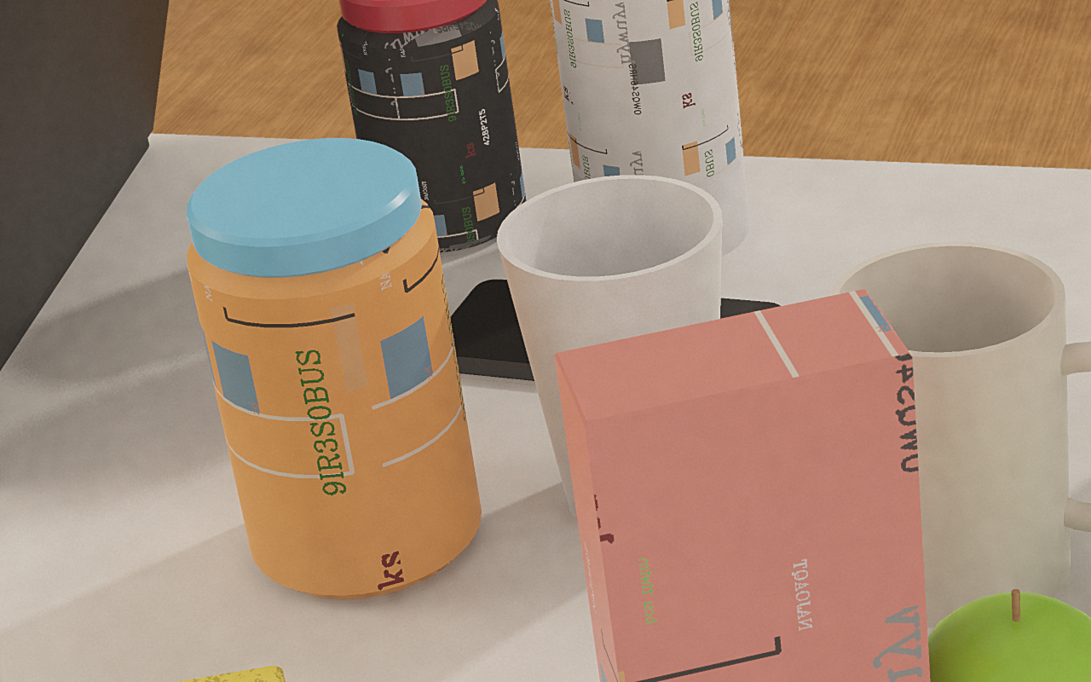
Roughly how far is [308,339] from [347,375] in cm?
1.9

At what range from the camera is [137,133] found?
3.967ft

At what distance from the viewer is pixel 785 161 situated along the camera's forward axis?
1.140m

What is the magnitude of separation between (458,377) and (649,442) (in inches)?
9.33

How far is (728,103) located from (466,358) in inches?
6.34

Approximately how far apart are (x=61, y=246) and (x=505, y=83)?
0.217 m

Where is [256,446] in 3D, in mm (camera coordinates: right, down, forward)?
(-101, 37, 845)

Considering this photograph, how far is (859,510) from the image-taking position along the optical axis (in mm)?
664

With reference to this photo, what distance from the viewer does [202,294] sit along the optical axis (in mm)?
827

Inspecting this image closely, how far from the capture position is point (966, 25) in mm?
3112

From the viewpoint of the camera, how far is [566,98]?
1.046 metres

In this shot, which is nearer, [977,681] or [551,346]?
[977,681]

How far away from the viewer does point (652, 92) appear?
101.7 cm

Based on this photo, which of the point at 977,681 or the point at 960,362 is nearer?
the point at 977,681

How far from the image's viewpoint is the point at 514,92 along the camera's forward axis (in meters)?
3.103

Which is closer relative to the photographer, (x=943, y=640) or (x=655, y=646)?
(x=655, y=646)

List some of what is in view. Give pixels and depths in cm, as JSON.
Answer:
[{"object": "jar", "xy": [334, 366], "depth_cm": 82.0}]

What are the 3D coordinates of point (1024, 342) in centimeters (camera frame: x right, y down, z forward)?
(15.1, 0.0, 76.7)
